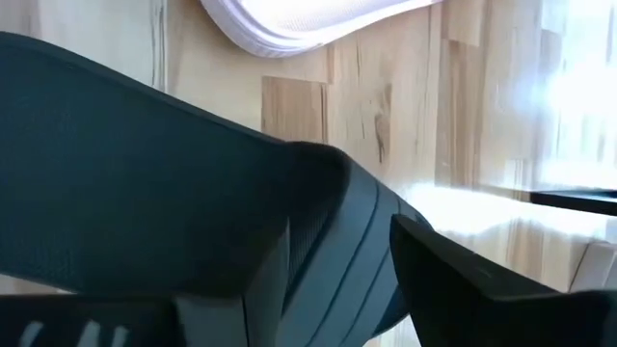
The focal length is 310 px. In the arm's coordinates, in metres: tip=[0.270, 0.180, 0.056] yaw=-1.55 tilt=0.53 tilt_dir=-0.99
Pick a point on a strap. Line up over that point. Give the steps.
Strap: pixel (328, 240)
Spot straight below the gripper: (311, 212)
Error right in the picture ≈ 0.004 m
Error up in the picture ≈ -0.010 m
Picture right, in the arm's axes = (cos(yaw), sin(yaw)) = (cos(-1.55), sin(-1.55)) = (0.021, -1.000)
Picture up, in the arm's axes = (-sin(yaw), cos(yaw)) = (1.000, 0.021)
Move = error right × picture right + error up × picture up = 0.004 × (0.021, -1.000) + (-0.010) × (1.000, 0.021) = (-0.010, -0.004) m
Goal = tip + move = (0.270, 0.180) + (-0.010, -0.004) = (0.260, 0.176) m
Distance to move = √((-0.010)² + (-0.004)²) = 0.011 m
Lined up to begin with (within 0.02 m)? 0.011 < 0.02, so yes
